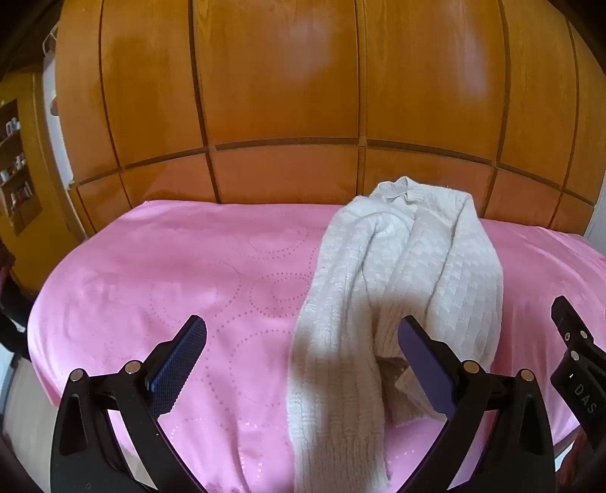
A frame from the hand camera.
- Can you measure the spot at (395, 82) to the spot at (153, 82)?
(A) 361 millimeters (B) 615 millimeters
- (B)
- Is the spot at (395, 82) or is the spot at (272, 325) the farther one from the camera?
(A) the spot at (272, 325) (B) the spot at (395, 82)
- (B)
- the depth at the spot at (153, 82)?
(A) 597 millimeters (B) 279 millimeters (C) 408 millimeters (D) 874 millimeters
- (C)
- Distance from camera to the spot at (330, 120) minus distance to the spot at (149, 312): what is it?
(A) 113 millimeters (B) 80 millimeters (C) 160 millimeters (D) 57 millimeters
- (C)
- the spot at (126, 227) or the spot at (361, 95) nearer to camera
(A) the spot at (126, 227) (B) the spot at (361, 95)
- (B)
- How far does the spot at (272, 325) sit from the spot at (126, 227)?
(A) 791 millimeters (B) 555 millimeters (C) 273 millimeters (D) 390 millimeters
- (B)
